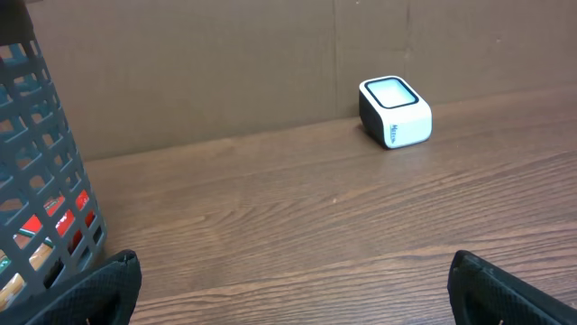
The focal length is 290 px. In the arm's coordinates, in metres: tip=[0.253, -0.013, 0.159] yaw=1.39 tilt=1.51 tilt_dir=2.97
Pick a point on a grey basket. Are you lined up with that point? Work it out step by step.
Grey basket: pixel (42, 172)
Going straight down, the gripper lands: below the image
Offset right in the image ≈ -0.202 m
Offset up in the image ≈ 0.133 m
Image right, in the arm's axes = (cos(yaw), sin(yaw)) = (cos(1.39), sin(1.39)) = (0.180, 0.984)
Image up, in the arm's axes = (-sin(yaw), cos(yaw)) = (-0.984, 0.180)
Move = offset right × image right + offset up × image up = -0.202 × (0.180, 0.984) + 0.133 × (-0.984, 0.180) = (-0.167, -0.175) m
Goal = tip + move = (0.253, -0.013) + (-0.167, -0.175) = (0.086, -0.188) m
Distance to move = √((-0.167)² + (-0.175)²) = 0.242 m
Lined up (within 0.02 m)? 0.242 ≥ 0.02, so no
